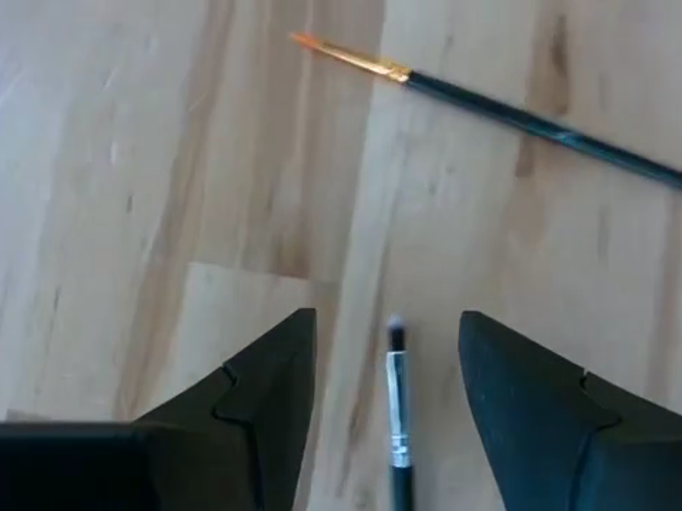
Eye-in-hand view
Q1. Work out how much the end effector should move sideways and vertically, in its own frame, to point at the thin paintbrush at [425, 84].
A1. right: 0.012 m; up: 0.058 m

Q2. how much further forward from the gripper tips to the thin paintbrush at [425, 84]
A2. about 0.047 m

